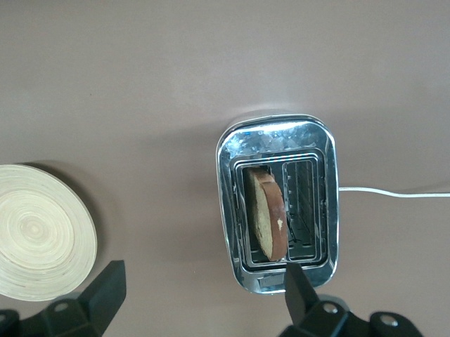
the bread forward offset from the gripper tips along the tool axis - 15.3 cm
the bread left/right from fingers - right by 5.8 cm
